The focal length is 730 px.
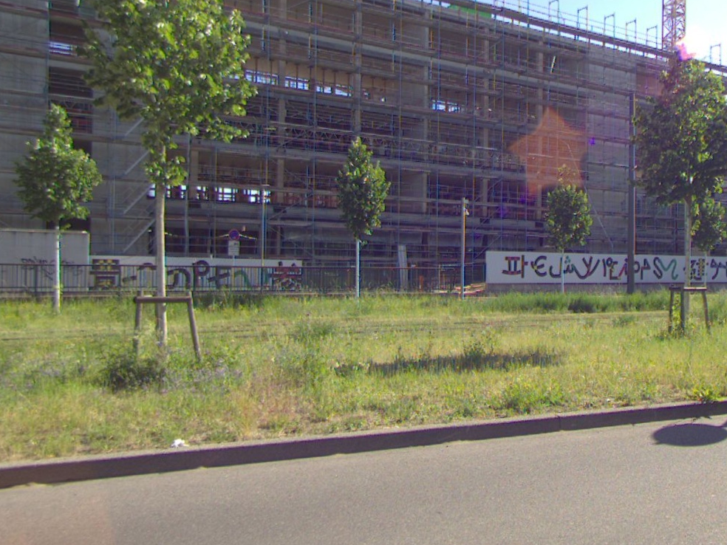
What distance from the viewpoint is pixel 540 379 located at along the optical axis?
24.8ft

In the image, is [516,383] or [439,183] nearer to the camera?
[516,383]

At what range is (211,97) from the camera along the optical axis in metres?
9.05

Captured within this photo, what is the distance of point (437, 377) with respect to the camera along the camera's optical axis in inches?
311

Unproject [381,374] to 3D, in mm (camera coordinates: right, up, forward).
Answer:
(233, -1136, 8490)

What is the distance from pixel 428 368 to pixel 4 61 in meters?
38.9

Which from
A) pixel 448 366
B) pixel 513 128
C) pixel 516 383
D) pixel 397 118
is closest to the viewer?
pixel 516 383

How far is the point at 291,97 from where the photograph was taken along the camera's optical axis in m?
48.5

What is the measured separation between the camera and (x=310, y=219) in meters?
46.8

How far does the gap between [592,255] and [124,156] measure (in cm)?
3131

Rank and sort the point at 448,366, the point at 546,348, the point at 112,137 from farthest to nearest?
the point at 112,137 → the point at 546,348 → the point at 448,366

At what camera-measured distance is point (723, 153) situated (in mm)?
12987

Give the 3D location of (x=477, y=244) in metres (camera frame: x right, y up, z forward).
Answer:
(8.34, 1.92, 52.03)

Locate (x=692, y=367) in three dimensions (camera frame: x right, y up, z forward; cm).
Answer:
(404, -112, 855)

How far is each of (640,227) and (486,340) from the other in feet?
179

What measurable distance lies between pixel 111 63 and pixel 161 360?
3.30 meters

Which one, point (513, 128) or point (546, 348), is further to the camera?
point (513, 128)

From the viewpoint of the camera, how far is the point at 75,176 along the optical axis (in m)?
22.9

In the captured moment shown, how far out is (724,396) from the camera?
6922 millimetres

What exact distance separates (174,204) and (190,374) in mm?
38522

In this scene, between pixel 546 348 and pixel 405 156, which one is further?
pixel 405 156

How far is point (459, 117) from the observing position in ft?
176

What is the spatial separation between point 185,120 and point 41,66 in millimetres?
36753
